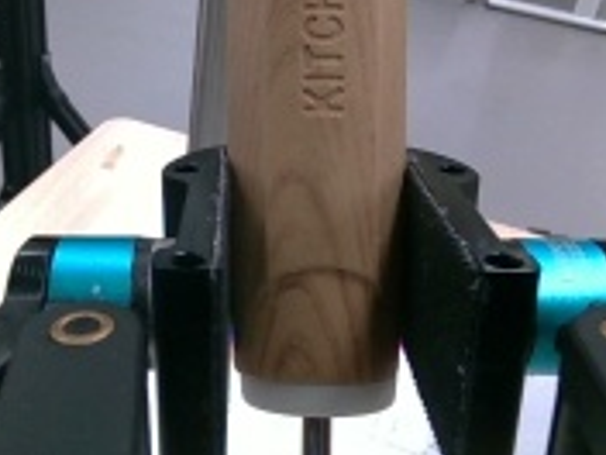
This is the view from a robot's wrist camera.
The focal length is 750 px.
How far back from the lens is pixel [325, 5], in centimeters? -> 9.2 centimeters
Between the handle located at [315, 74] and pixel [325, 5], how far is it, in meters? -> 0.009 meters
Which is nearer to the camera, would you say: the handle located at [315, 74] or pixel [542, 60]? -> The handle located at [315, 74]
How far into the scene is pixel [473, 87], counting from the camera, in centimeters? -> 246.4 centimeters
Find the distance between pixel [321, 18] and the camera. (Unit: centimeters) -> 9.3 centimeters
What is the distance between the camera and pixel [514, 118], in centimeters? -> 232.1 centimeters
